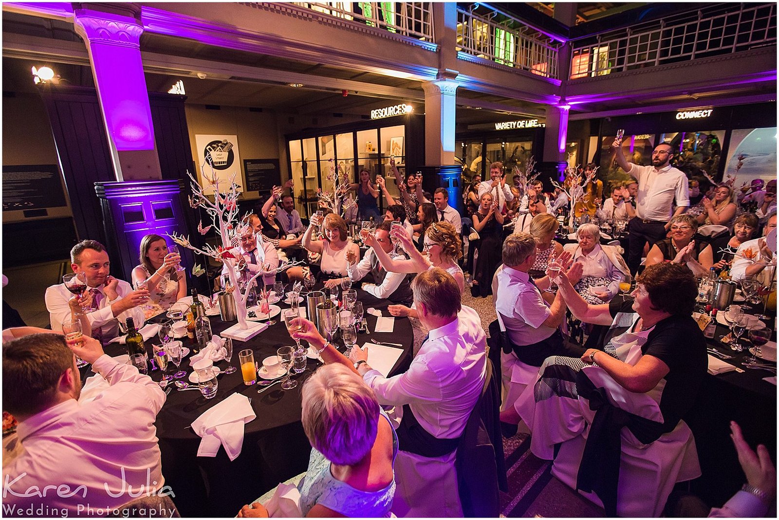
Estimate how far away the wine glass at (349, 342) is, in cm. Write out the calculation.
Edge pixels: (343, 328), (348, 357)
True span ≈ 17.9 cm
Apparent span = √((348 − 343)² + (357 − 328)²) = 29 px
Focal length ≈ 330 px
Distance from the camera = focal length × true span ÷ apparent span = 330 × 17.9 ÷ 29 = 203.7 cm
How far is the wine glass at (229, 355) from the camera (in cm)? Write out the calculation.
Edge pixels: (228, 338), (229, 374)
True span ≈ 21.1 cm
Apparent span = √((229 − 228)² + (374 − 338)²) = 36 px
Distance from the camera = focal length × true span ÷ apparent span = 330 × 21.1 ÷ 36 = 193.4 cm
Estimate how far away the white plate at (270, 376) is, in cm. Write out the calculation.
Edge pixels: (257, 372), (284, 375)
True span ≈ 15.2 cm
Apparent span = √((284 − 257)² + (375 − 372)²) = 27 px
Distance from the camera = focal length × true span ÷ apparent span = 330 × 15.2 ÷ 27 = 185.8 cm
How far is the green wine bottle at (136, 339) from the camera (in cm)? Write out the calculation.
Edge pixels: (128, 317), (137, 354)
True span ≈ 22.7 cm
Apparent span = √((137 − 128)² + (354 − 317)²) = 38 px
Distance from the camera = focal length × true span ÷ apparent span = 330 × 22.7 ÷ 38 = 197.1 cm
